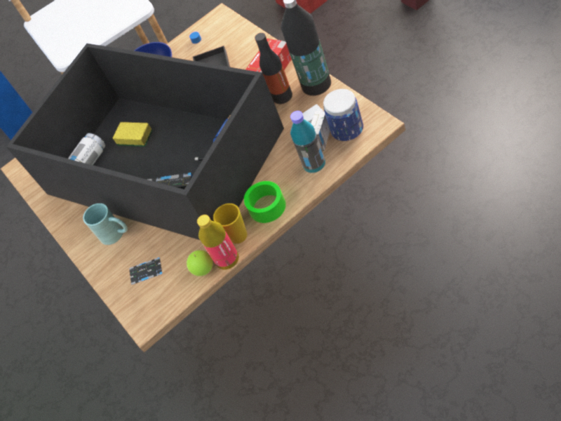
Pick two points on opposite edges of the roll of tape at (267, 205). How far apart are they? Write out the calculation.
True size ≈ 10.9 cm
Opposite edges: (256, 183), (274, 220)
Apparent size = √((274 − 256)² + (220 − 183)²) = 41 px
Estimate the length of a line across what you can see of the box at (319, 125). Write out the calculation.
True size ≈ 9.2 cm
Opposite edges: (315, 111), (326, 143)
Apparent size = √((326 − 315)² + (143 − 111)²) = 34 px
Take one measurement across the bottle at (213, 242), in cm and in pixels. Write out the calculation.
True size ≈ 6.0 cm
Opposite edges: (205, 248), (227, 235)
Apparent size = √((227 − 205)² + (248 − 235)²) = 26 px
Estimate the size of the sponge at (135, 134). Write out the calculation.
True size ≈ 10.5 cm
Opposite edges: (115, 133), (150, 135)
Apparent size = √((150 − 115)² + (135 − 133)²) = 35 px
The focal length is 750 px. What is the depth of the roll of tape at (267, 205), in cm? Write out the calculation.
Depth = focal length × true size ÷ apparent size = 750 × 10.9 ÷ 41 = 199.4 cm
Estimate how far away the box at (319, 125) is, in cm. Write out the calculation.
Depth = focal length × true size ÷ apparent size = 750 × 9.2 ÷ 34 = 202.9 cm
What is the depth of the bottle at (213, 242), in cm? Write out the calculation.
Depth = focal length × true size ÷ apparent size = 750 × 6.0 ÷ 26 = 173.1 cm
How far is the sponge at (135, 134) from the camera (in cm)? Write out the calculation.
Depth = focal length × true size ÷ apparent size = 750 × 10.5 ÷ 35 = 225.0 cm
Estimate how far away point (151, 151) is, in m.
2.164
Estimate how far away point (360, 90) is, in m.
2.962
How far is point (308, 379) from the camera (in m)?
2.318
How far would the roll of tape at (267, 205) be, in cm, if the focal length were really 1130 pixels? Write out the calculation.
Depth = focal length × true size ÷ apparent size = 1130 × 10.9 ÷ 41 = 300.4 cm
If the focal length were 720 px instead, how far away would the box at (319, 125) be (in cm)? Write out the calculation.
Depth = focal length × true size ÷ apparent size = 720 × 9.2 ÷ 34 = 194.8 cm
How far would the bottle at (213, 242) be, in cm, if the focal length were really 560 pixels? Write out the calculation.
Depth = focal length × true size ÷ apparent size = 560 × 6.0 ÷ 26 = 129.2 cm
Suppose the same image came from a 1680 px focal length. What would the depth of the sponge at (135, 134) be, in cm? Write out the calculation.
Depth = focal length × true size ÷ apparent size = 1680 × 10.5 ÷ 35 = 504.0 cm
